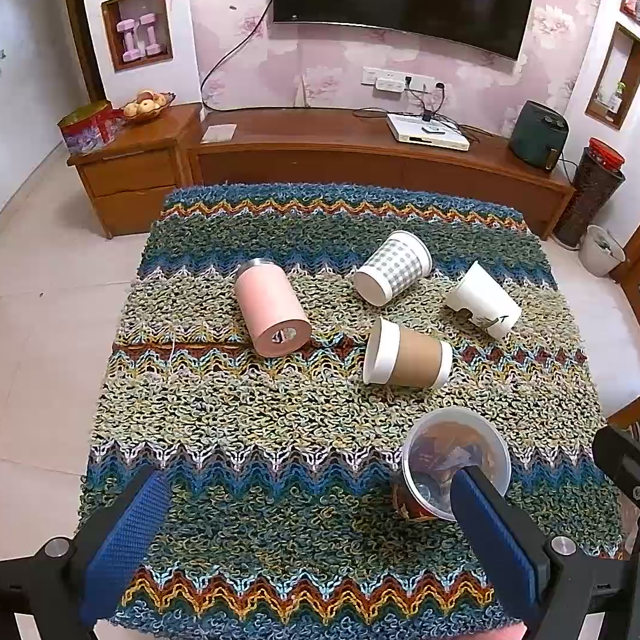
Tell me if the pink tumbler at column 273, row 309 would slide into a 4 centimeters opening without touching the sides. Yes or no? no
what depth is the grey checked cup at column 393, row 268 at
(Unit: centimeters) 41.0 centimeters
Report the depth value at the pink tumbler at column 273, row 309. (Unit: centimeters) 37.1 centimeters
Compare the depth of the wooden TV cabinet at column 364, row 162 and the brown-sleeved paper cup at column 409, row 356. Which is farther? the wooden TV cabinet
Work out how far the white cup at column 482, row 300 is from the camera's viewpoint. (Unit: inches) 15.6 inches
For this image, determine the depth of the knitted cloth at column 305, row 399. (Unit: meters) 0.393 meters
